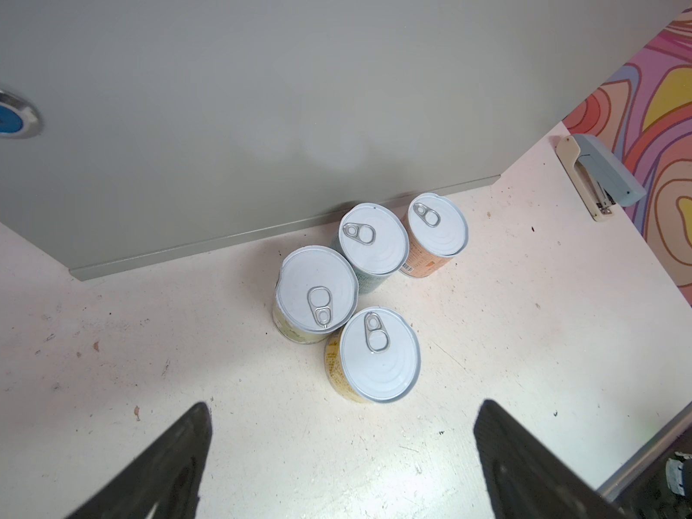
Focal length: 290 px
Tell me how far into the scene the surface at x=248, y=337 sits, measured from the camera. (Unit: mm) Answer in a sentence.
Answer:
I'd estimate 282 mm.
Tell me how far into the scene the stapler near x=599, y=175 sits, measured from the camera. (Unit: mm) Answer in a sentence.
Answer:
I'd estimate 491 mm.
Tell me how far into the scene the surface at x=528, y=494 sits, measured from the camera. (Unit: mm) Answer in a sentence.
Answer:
I'd estimate 72 mm.
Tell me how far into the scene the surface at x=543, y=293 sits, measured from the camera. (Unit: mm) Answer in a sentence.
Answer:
I'd estimate 409 mm.
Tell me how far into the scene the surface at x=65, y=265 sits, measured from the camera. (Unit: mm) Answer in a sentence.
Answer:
I'd estimate 236 mm.
